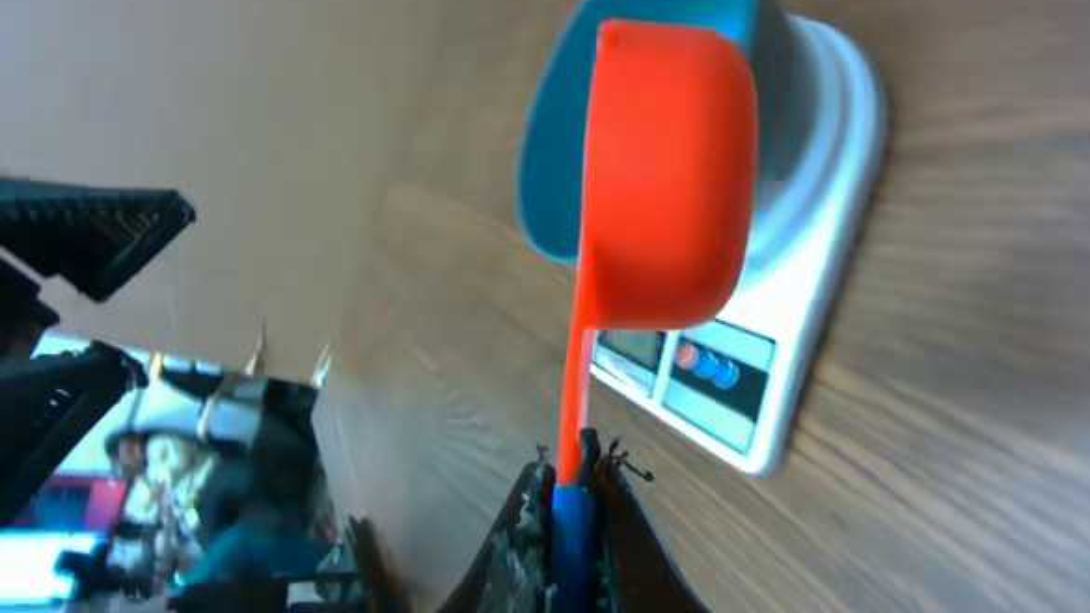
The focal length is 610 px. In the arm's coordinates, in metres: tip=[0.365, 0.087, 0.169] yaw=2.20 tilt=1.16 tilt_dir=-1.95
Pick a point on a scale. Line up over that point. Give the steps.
Scale: at (714, 377)
Going straight down, the gripper lands at: (1015, 538)
Error right in the image ≈ -0.109 m
Error up in the image ≈ 0.077 m
Image right, in the arm's axes = (cos(yaw), sin(yaw)) = (cos(2.20), sin(2.20)) = (-0.589, 0.808)
Image up, in the arm's axes = (-sin(yaw), cos(yaw)) = (-0.808, -0.589)
Move = error right · image right + error up · image up = -0.109 · (-0.589, 0.808) + 0.077 · (-0.808, -0.589) = (0.002, -0.133) m
Goal = tip + move = (0.365, 0.087) + (0.002, -0.133) = (0.367, -0.046) m
Distance to move = √(0.002² + (-0.133)²) = 0.133 m
Lined up before the move (within 0.02 m)? 0.133 ≥ 0.02, so no
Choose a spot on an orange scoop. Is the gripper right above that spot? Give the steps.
Orange scoop: at (673, 103)
Going straight down, the gripper lands at: (1015, 538)
Error right in the image ≈ 0.026 m (as if seen from straight overhead; perspective puts the point's pixel left of the landing spot)
Error up in the image ≈ 0.060 m
Image right, in the arm's axes = (cos(yaw), sin(yaw)) = (cos(2.20), sin(2.20)) = (-0.589, 0.808)
Image up, in the arm's axes = (-sin(yaw), cos(yaw)) = (-0.808, -0.589)
Move = error right · image right + error up · image up = 0.026 · (-0.589, 0.808) + 0.060 · (-0.808, -0.589) = (-0.064, -0.014) m
Goal = tip + move = (0.365, 0.087) + (-0.064, -0.014) = (0.301, 0.073) m
Distance to move = √((-0.064)² + (-0.014)²) = 0.066 m
Lined up (within 0.02 m)? 0.066 ≥ 0.02, so no
